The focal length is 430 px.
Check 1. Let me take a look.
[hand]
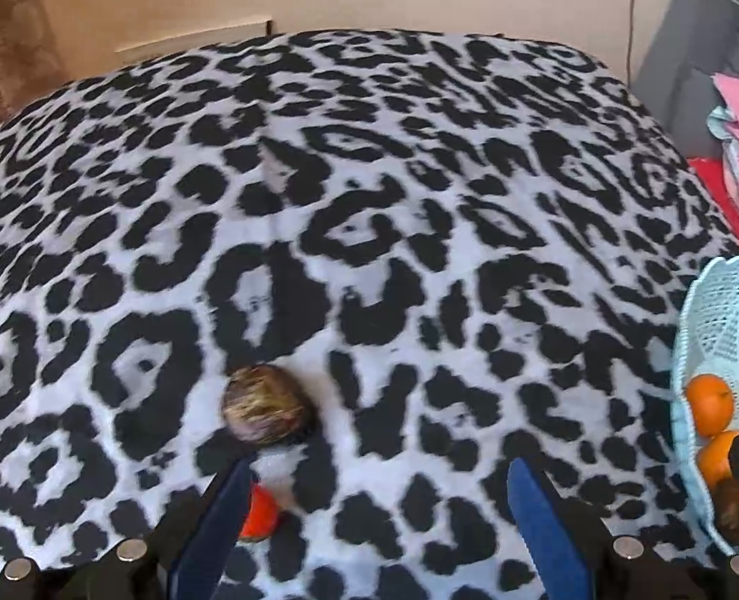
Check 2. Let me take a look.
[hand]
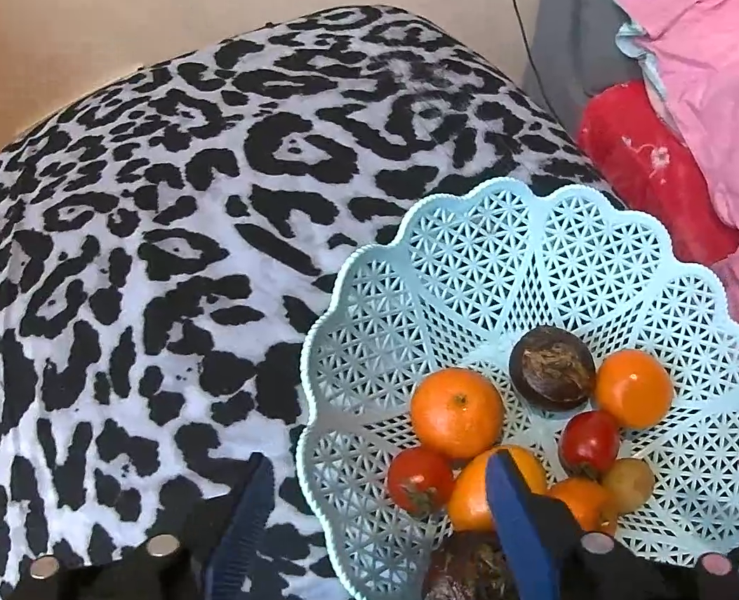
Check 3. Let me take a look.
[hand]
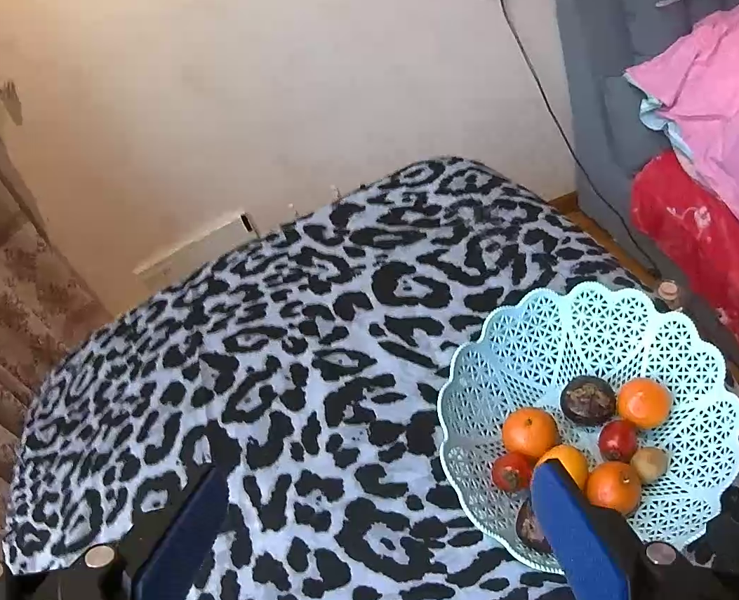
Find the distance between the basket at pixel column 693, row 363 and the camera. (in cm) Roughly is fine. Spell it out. Twenty-five centimetres
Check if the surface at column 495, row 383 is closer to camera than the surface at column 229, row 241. Yes
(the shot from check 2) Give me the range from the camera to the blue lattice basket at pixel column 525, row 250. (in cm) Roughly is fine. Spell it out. Twenty-one centimetres
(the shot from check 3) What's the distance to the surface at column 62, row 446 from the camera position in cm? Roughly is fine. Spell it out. Forty-two centimetres
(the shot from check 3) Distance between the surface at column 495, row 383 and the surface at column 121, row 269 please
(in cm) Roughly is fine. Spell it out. One hundred twenty-nine centimetres
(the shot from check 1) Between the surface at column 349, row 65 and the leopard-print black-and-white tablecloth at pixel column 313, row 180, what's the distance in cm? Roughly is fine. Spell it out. Fifteen centimetres
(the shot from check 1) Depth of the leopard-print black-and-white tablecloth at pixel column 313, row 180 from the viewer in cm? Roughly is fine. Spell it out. Twenty-seven centimetres
